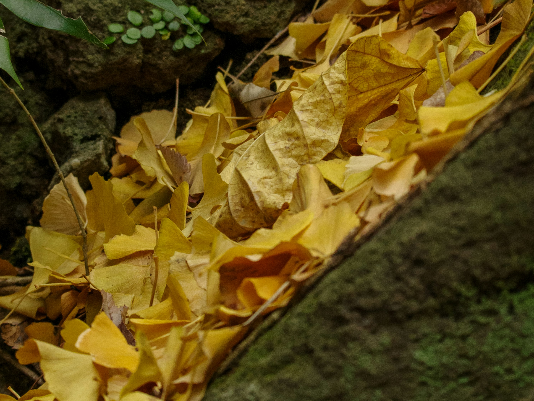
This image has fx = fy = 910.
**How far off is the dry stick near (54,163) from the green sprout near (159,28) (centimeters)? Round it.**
18 cm

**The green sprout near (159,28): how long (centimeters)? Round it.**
8 cm

